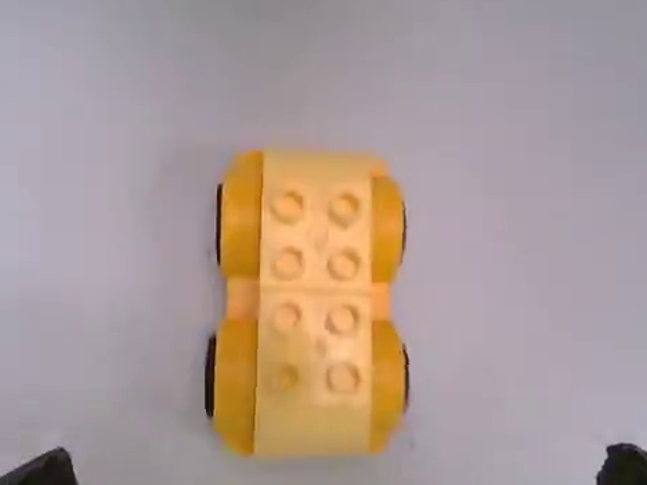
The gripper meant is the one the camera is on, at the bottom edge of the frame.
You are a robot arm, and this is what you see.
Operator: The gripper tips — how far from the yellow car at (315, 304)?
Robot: approx 64 mm
